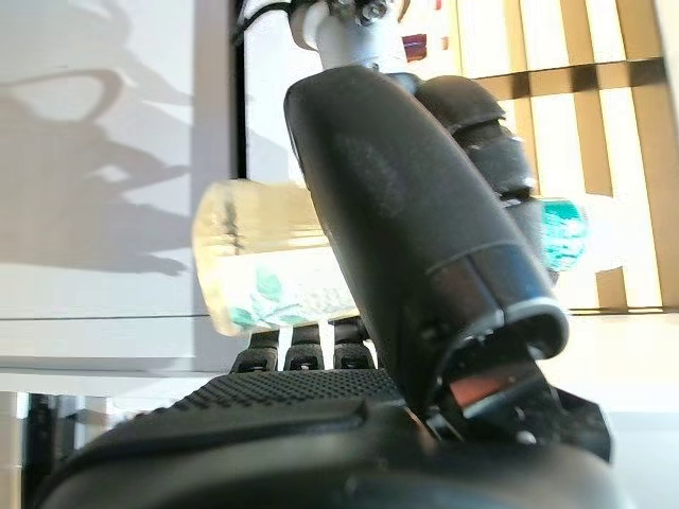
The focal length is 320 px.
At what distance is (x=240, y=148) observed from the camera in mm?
317

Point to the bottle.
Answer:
[264,270]

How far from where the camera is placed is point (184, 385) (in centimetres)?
29.7

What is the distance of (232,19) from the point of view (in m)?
0.329
